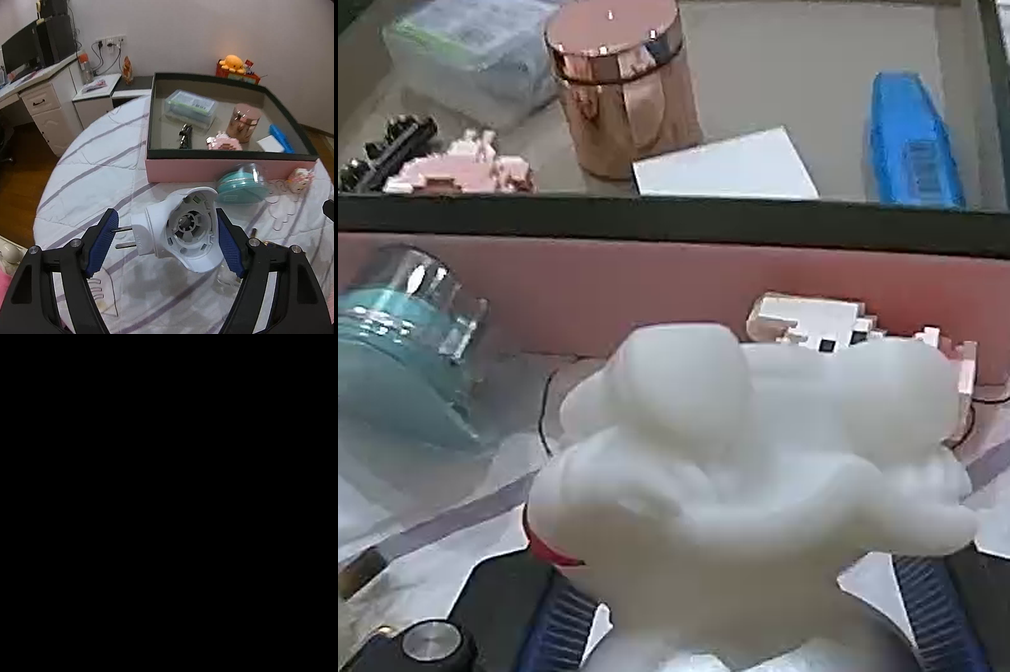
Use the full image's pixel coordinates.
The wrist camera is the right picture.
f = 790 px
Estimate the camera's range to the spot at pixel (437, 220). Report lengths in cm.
Approx. 19.7 centimetres
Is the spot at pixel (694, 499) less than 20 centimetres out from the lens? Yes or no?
Yes
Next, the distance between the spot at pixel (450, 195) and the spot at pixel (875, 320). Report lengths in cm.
Approx. 11.1 centimetres
